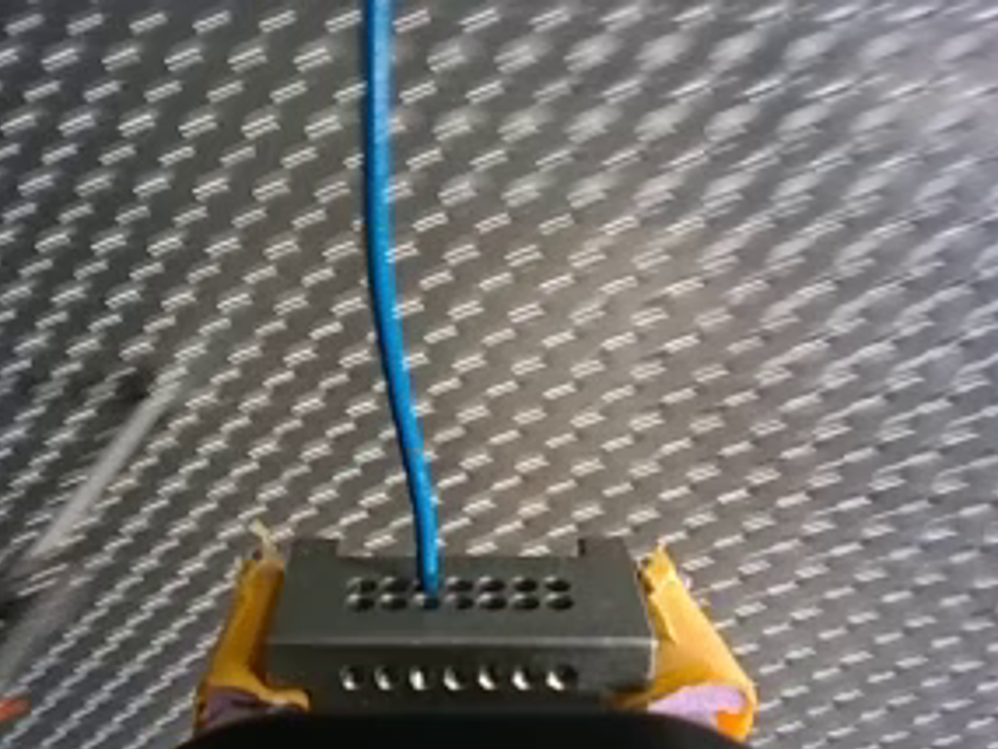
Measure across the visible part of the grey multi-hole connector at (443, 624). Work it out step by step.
True size ≈ 4.0 cm
Edges: (274, 624), (649, 624)
Size in pixels = 649 − 274 = 375 px
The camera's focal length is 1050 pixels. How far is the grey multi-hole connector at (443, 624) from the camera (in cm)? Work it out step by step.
Distance from the camera = focal length × true size ÷ size in pixels = 1050 × 4.0 ÷ 375 = 11.2 cm
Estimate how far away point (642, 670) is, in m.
0.111
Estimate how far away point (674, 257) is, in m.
0.331
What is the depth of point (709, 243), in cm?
32.7
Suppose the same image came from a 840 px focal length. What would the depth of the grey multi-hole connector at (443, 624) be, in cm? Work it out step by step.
Distance from the camera = focal length × true size ÷ size in pixels = 840 × 4.0 ÷ 375 = 9.0 cm
